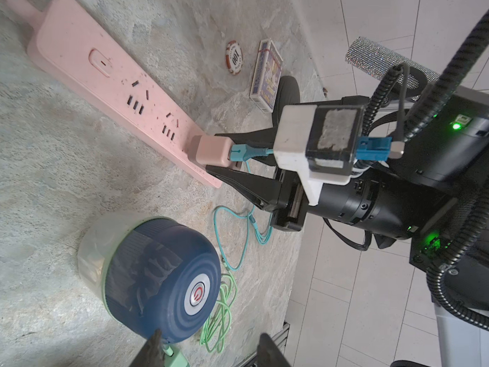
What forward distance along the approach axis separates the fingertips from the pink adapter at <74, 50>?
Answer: ~14 centimeters
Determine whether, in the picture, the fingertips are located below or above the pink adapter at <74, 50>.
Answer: Below
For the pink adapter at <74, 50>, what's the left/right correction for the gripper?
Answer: Left 10 centimeters
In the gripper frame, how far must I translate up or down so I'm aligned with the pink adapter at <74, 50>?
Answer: Up 11 centimeters
